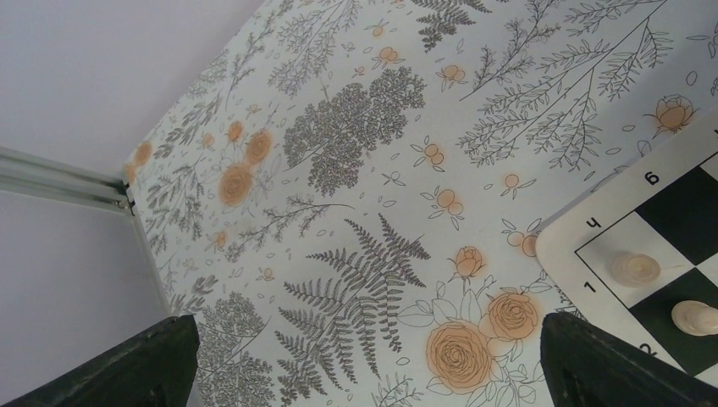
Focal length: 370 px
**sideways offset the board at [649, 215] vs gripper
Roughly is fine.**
right: 15 cm

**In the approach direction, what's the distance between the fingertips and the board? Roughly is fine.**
10 cm

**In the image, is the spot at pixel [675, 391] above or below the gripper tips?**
below

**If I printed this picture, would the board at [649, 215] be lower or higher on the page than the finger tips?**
higher

